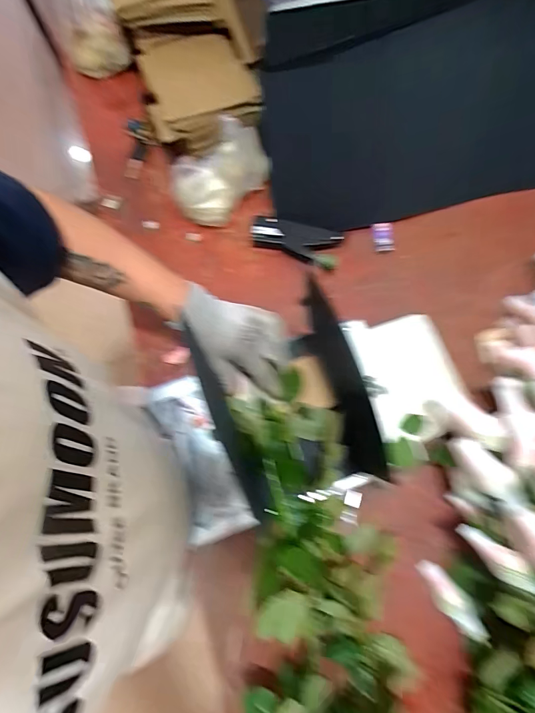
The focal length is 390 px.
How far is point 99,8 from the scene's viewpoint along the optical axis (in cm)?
67.6

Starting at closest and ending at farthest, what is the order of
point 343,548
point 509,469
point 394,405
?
point 509,469 → point 343,548 → point 394,405

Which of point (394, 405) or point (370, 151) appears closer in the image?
point (394, 405)

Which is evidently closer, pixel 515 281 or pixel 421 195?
pixel 515 281

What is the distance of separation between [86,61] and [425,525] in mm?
945

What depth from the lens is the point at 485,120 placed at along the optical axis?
0.770m

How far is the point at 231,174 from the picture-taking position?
2.007ft

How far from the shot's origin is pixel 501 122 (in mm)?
776

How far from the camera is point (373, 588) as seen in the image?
48.2 cm

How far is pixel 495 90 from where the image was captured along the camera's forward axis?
70.8 cm

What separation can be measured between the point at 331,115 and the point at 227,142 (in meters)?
0.247

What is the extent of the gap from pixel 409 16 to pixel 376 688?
0.874m

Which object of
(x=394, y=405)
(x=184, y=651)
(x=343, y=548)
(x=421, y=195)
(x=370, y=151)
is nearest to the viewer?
(x=343, y=548)

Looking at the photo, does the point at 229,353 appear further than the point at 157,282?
Yes

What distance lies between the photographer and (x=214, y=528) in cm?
51.8

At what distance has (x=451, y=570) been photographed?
0.517m

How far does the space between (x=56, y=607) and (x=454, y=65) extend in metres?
0.873

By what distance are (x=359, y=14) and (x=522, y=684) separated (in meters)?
0.871

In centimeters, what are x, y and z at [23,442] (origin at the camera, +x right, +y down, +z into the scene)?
(-12.8, 4.5, 20.4)

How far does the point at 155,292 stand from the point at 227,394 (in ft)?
0.531

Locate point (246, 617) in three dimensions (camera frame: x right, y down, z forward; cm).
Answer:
(-2.8, 34.6, 51.6)

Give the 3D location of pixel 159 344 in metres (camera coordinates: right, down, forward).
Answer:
(-0.167, -0.019, 0.605)

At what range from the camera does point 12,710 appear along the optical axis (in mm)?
176
